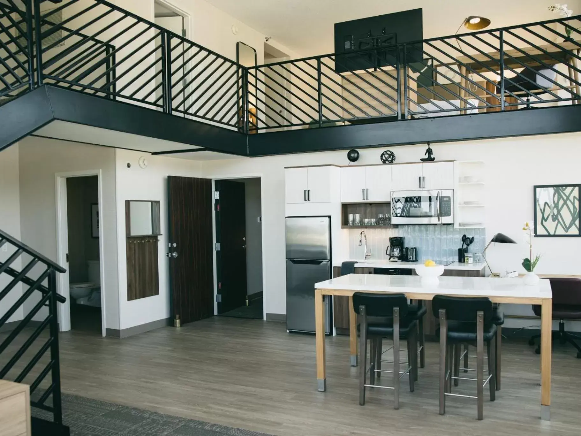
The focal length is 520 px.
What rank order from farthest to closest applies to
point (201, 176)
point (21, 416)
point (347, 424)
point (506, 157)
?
point (201, 176) > point (506, 157) > point (347, 424) > point (21, 416)

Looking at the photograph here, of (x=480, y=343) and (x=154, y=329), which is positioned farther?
(x=154, y=329)

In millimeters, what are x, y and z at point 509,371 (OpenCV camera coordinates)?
(2162, 1523, 5128)

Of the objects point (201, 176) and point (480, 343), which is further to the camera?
point (201, 176)

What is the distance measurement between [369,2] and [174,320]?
5.63 metres

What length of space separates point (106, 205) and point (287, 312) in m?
2.78

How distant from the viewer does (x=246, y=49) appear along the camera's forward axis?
8.78 m

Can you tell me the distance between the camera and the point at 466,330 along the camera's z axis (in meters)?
4.22

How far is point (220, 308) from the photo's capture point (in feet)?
27.2

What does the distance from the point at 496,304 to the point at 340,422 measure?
243cm

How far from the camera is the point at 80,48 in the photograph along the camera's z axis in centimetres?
667

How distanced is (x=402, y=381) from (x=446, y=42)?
3.83 meters

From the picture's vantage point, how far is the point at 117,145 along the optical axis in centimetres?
612

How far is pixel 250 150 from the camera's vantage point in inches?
282

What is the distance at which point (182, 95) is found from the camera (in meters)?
7.63

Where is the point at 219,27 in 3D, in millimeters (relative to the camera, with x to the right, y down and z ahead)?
(-1110, -2991, 8133)

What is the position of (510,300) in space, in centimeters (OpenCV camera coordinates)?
(176, 66, 413)

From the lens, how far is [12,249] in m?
7.21

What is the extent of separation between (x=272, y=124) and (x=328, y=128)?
126 inches

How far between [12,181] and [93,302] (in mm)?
2459

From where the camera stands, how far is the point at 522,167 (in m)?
6.41

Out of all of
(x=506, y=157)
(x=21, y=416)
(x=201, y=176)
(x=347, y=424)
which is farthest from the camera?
(x=201, y=176)

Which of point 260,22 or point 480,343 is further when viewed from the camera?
point 260,22
